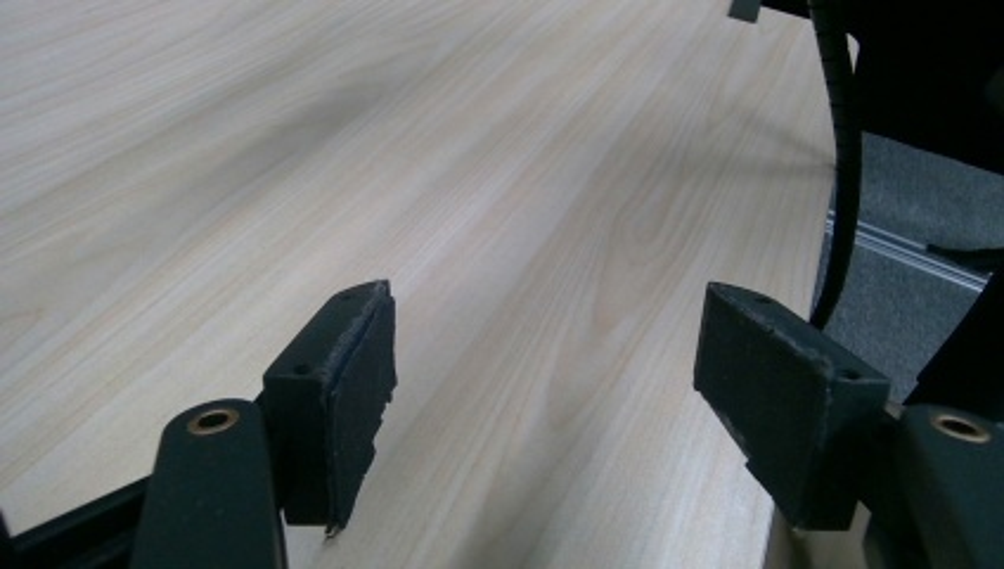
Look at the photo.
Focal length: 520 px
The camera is 0.15 m above the table.
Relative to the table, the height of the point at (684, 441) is 0.00 m.
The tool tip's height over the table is 0.06 m.
